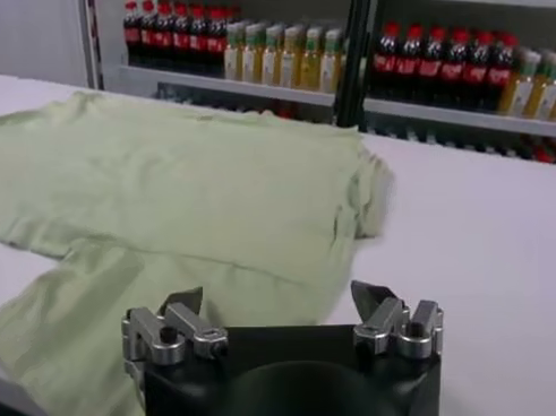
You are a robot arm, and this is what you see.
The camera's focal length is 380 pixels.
Q: Estimate depth: the surface at [281, 109]. Report lengths in cm. Round it.
A: 159
Q: Estimate depth: the surface at [298, 174]. Report lengths in cm. Round it.
A: 49
Q: Estimate depth: the surface at [453, 24]. Report lengths in cm. Round it.
A: 142
Q: Estimate depth: the surface at [437, 257]. Report lengths in cm. Round it.
A: 35
Q: Estimate depth: the surface at [44, 102]. Report lengths in cm. Round it.
A: 68
Q: Estimate depth: the surface at [49, 287]. Report lengths in cm. Round it.
A: 27
Q: please estimate depth for the surface at [477, 86]
Report lengths in cm. Round it.
A: 124
